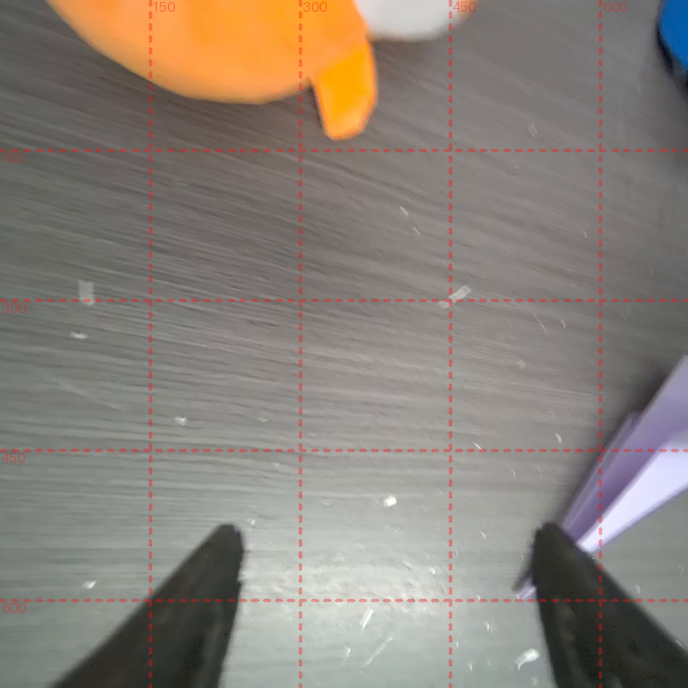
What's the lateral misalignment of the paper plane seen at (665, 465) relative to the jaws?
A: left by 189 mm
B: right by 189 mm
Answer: B
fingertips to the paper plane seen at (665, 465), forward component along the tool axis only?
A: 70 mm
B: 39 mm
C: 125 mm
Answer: C
